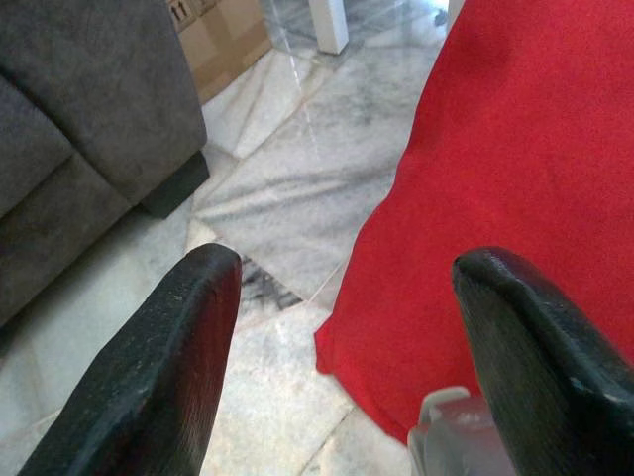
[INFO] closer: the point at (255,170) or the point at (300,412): the point at (300,412)
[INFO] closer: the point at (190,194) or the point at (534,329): the point at (534,329)
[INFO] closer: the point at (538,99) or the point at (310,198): the point at (538,99)
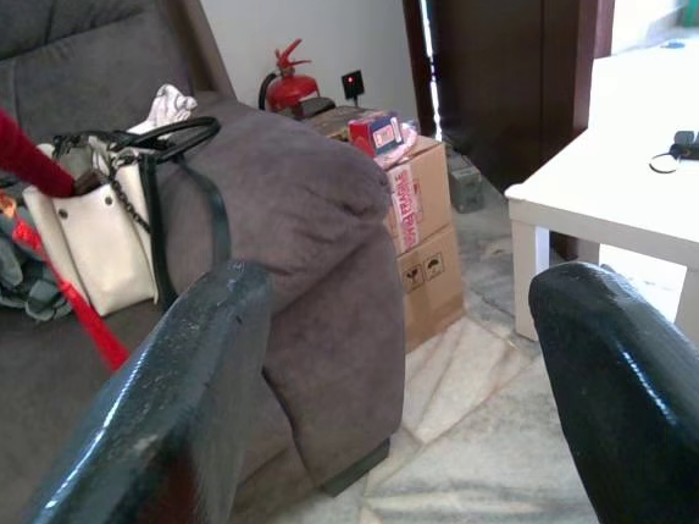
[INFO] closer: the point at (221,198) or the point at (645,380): the point at (645,380)
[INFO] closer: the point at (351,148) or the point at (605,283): the point at (605,283)
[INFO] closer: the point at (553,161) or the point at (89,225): the point at (89,225)
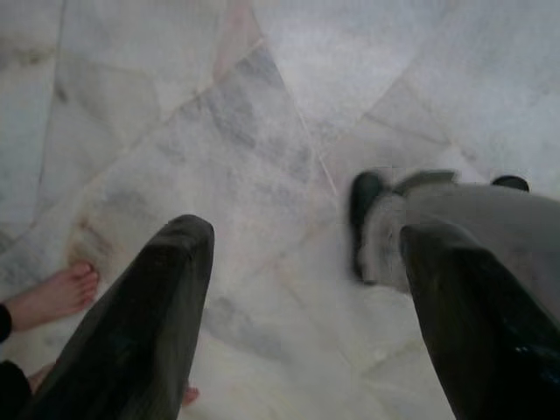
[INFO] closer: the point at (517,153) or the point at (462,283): the point at (462,283)
